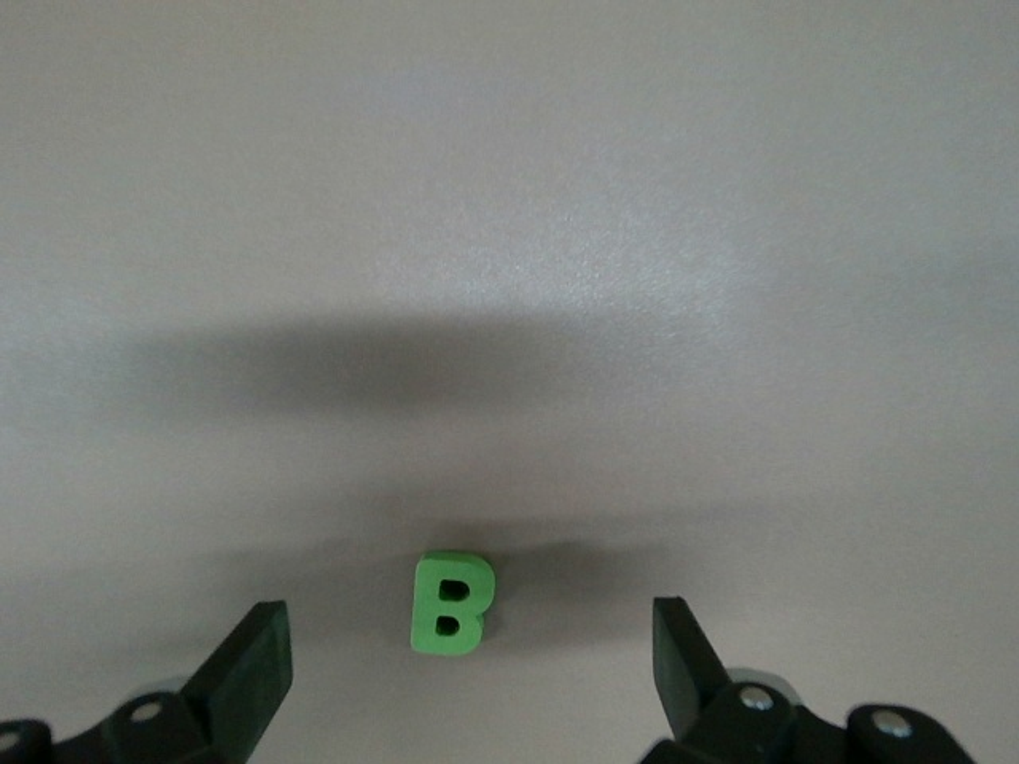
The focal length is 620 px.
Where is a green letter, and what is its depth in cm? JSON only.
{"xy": [454, 581], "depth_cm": 19.8}
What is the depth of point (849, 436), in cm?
19.7
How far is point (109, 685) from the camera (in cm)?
19.9
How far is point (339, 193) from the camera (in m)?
0.187
